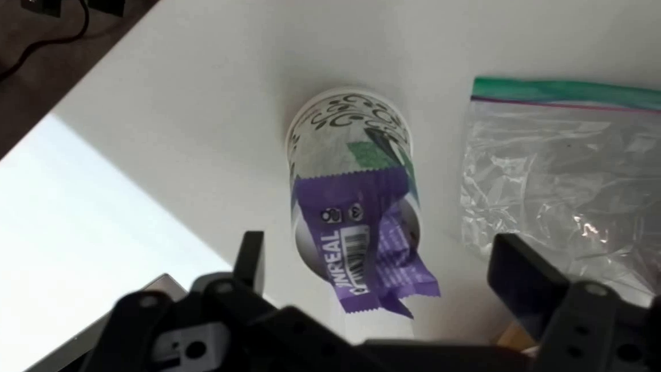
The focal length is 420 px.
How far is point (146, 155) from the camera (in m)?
0.319
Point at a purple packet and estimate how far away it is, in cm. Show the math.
Pixel: (360, 242)
Edge pixels: (347, 173), (385, 308)
Size in pixels = sqrt((385 - 347)**2 + (308 - 173)**2) = 140 px
Real size ~ 6.1 cm
Depth = focal length * real size / size in pixels = 420 * 6.1 / 140 = 18.3 cm
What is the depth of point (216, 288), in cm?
11.4
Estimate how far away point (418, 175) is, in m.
0.310
